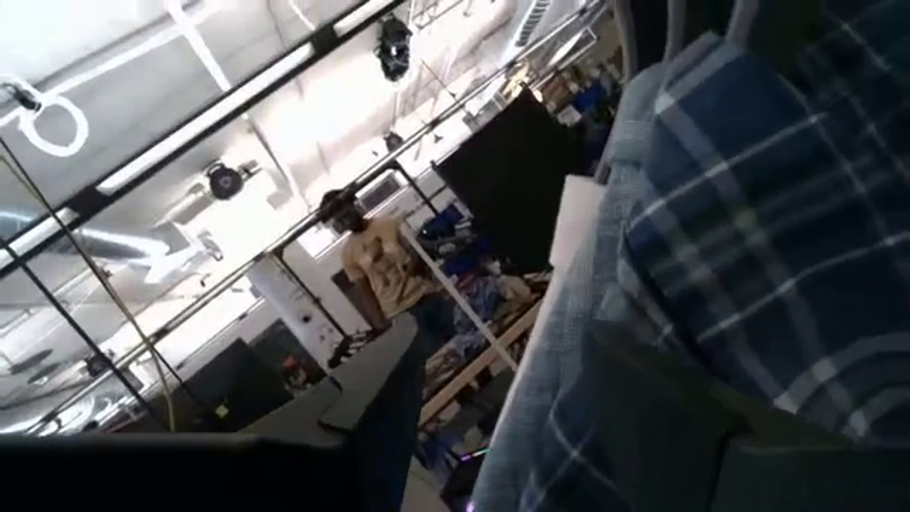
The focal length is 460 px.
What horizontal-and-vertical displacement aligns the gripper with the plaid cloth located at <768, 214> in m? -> right by 0.076, up by 0.024
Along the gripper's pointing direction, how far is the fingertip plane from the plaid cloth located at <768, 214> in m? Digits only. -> 0.027
